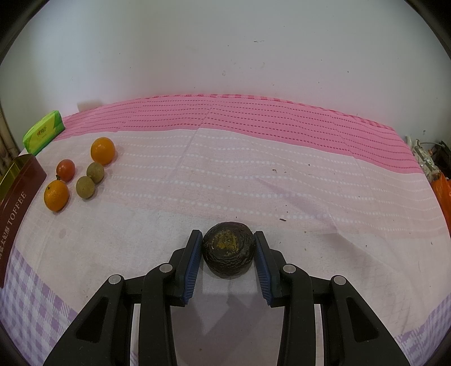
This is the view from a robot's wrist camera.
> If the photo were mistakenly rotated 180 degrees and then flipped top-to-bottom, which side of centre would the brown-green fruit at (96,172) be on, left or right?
right
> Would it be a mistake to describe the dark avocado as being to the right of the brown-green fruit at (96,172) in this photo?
no
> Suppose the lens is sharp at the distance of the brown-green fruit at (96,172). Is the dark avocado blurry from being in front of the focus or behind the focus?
in front of the focus
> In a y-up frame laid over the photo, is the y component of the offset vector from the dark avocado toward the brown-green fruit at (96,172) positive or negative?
positive
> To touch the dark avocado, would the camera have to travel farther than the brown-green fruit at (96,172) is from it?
no
